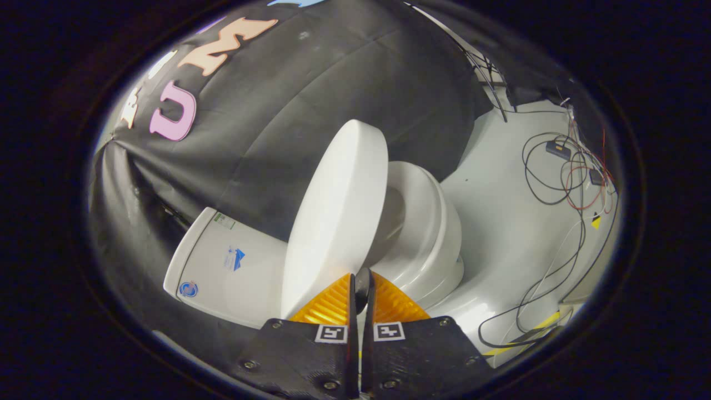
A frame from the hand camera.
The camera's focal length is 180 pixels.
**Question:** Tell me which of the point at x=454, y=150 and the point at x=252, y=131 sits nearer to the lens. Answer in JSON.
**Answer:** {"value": "point at x=252, y=131"}

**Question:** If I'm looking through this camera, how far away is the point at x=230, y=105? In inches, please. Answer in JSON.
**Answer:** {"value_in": 16.6}

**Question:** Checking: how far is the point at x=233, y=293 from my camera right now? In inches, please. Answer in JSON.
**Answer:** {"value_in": 11.3}

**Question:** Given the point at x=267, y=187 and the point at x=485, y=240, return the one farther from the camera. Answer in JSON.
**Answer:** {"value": "point at x=267, y=187"}

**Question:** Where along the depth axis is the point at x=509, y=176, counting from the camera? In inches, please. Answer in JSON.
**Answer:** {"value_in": 18.9}

